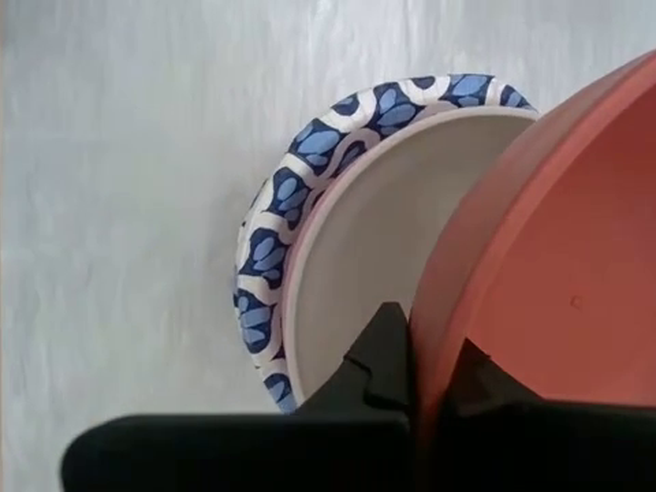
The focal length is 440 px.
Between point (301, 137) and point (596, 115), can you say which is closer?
point (596, 115)

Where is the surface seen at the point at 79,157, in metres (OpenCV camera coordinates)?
(-0.112, -0.040, 0.206)

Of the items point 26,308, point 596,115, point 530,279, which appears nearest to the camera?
point 596,115

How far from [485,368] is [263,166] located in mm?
171

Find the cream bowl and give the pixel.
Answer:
[364, 246]

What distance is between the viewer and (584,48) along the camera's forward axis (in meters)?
0.241

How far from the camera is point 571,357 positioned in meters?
0.125

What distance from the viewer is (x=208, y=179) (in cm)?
21.6

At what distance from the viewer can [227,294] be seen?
0.217 m

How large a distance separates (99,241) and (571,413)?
8.44 inches

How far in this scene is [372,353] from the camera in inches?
2.99

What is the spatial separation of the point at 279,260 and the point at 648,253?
142 mm

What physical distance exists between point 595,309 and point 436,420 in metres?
0.084

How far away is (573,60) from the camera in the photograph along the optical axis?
0.240 meters

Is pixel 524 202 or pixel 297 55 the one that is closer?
pixel 524 202

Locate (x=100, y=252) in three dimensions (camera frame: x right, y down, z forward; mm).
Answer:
(-104, 3, 209)

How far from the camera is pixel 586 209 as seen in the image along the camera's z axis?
11.0 cm

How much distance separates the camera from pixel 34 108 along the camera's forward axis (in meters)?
0.204
